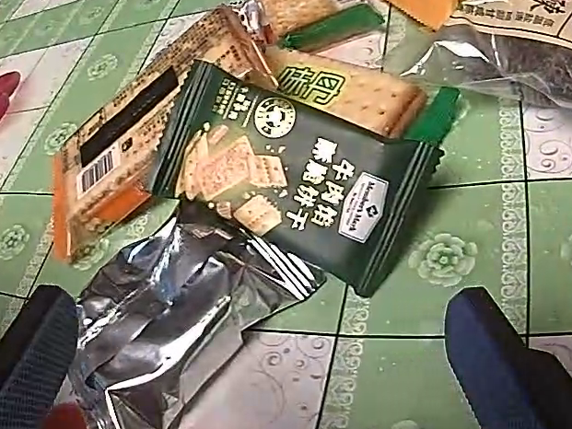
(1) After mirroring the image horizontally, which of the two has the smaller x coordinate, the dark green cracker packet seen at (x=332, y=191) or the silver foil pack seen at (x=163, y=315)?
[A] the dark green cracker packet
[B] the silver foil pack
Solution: [A]
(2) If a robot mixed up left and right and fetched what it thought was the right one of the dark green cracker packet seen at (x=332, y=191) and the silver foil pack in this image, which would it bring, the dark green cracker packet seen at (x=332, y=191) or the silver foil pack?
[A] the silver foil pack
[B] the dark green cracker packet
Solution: [A]
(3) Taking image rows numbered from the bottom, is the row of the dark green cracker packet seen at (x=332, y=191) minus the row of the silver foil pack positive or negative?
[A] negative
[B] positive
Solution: [B]
